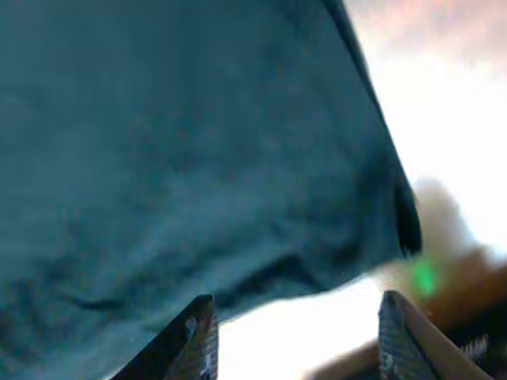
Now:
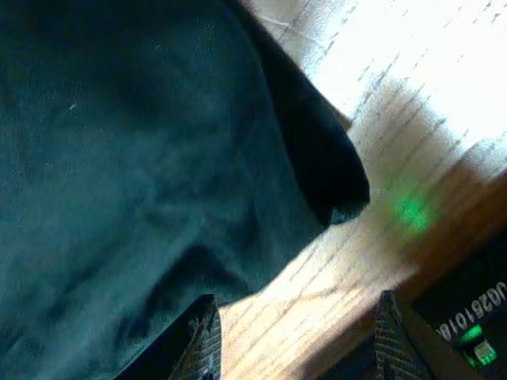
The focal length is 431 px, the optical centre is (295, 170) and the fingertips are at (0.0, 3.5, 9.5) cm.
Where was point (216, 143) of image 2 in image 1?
[344, 191]
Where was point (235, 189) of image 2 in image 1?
[343, 223]
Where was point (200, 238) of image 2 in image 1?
[298, 249]
